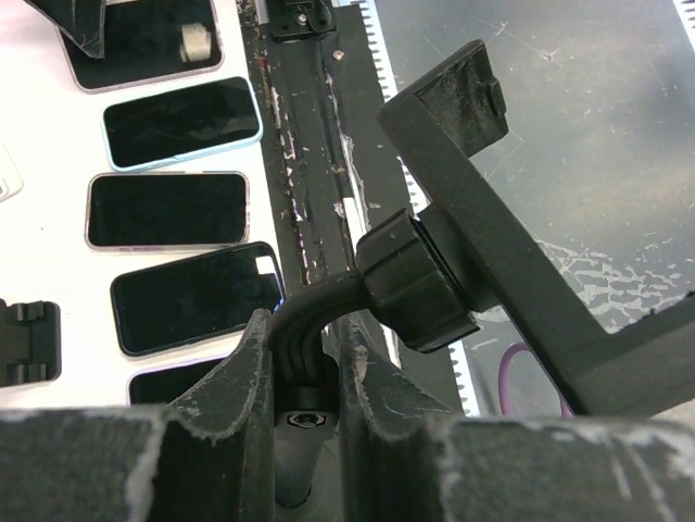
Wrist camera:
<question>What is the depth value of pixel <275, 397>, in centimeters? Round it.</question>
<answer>Around 8 centimeters.</answer>
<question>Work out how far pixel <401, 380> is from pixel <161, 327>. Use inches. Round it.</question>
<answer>Around 14 inches.</answer>
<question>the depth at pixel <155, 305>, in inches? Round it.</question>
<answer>Around 16 inches.</answer>
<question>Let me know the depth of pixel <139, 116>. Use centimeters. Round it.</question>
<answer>Around 45 centimeters.</answer>
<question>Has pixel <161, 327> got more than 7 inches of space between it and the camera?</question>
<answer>Yes.</answer>
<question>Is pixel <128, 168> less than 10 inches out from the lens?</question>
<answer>No.</answer>
